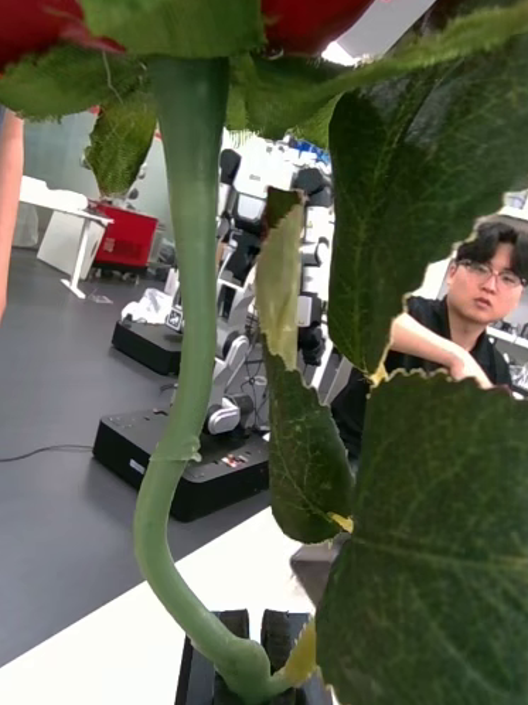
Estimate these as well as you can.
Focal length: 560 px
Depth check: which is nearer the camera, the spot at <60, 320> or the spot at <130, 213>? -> spot at <60, 320>
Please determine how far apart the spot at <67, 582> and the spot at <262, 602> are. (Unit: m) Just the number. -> 1.23
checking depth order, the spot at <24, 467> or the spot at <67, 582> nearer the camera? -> spot at <67, 582>
